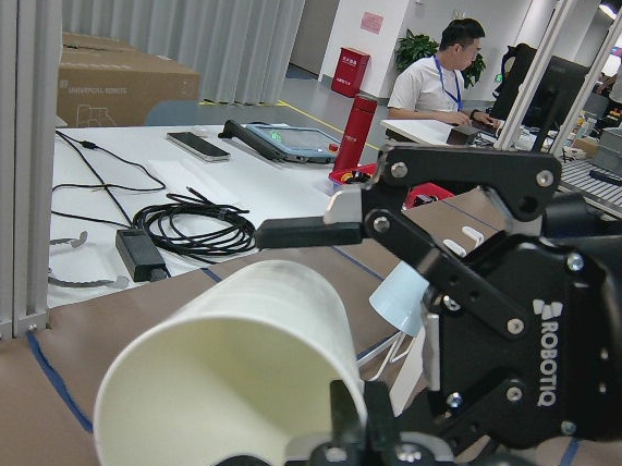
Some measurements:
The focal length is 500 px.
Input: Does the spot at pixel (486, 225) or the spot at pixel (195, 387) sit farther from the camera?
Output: The spot at pixel (486, 225) is the farther one.
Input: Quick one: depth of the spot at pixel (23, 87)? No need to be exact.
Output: Maybe 385 millimeters.
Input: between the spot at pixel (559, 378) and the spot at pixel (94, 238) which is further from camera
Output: The spot at pixel (94, 238) is the more distant one.
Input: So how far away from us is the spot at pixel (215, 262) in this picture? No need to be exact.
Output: 829 millimeters from the camera.
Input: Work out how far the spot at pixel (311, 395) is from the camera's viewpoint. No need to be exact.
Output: 184 millimeters, roughly.
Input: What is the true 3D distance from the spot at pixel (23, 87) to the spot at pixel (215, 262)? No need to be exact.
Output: Around 475 millimeters.
